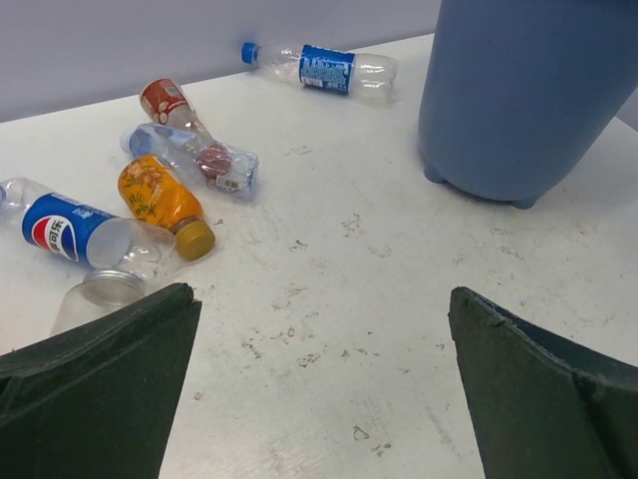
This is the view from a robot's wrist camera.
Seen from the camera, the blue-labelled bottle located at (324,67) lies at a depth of 628 mm.
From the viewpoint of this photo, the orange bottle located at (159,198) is 449 mm away.
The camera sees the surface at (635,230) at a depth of 526 mm.
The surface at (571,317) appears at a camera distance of 442 mm.
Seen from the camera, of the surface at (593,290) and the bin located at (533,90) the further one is the surface at (593,290).
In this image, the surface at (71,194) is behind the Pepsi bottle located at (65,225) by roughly 99 mm.
